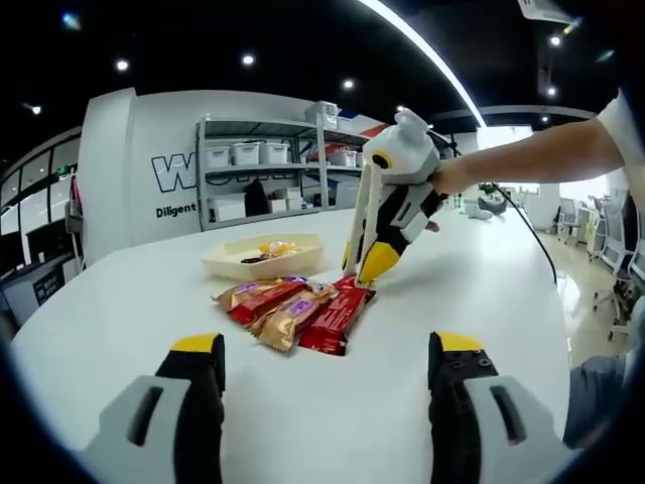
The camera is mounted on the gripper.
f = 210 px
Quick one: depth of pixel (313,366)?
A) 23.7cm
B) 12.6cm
B)
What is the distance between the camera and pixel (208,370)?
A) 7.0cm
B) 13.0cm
A)
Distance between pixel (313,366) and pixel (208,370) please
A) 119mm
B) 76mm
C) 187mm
B)
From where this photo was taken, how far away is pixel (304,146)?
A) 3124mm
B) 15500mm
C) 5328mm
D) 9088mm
A)
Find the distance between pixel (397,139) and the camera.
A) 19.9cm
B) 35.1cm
A)
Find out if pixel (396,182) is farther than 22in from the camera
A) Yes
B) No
B)
